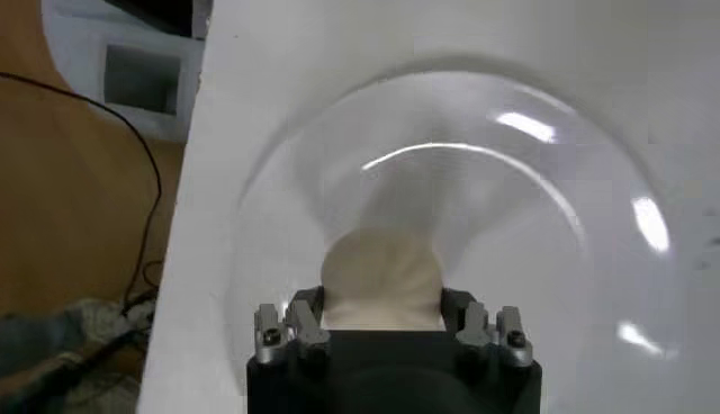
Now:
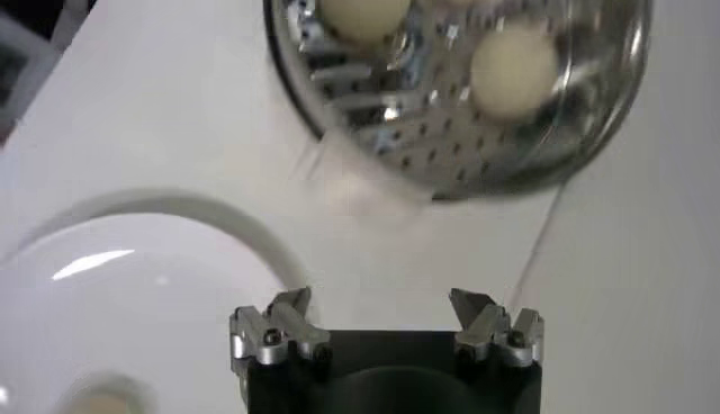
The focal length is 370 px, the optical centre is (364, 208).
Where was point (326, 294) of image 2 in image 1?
[664, 159]
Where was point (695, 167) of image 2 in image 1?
out of view
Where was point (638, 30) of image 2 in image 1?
out of view
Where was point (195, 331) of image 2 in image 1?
[481, 248]
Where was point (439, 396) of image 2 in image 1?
on the gripper
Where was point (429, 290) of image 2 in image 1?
out of view
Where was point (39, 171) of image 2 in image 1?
[243, 76]
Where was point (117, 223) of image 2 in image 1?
[353, 109]
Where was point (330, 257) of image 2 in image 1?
[657, 99]
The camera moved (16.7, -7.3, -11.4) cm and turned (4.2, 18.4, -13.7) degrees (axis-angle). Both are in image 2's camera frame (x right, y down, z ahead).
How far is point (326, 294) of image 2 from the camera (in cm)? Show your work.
Match in image 1: (664, 159)
Lens distortion: small
Corrected for the turn = (664, 159) rotated by (-4.2, -18.4, 13.7) degrees = (503, 240)
Shift in x = 503 - 326 = 177 px
Pixels from centre = 503 - 364 = 139 px
Depth = (focal length * move right - pixels from centre * move ahead) / shift = (370 * 16.7 - 139 * (-11.4)) / 177 = (6179 - (-1584.6)) / 177 = 7763.6 / 177 = 43.9 cm
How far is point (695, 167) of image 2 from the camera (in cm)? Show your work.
Match in image 1: out of view, so can't triangulate
Depth by eye: about 37.6 cm
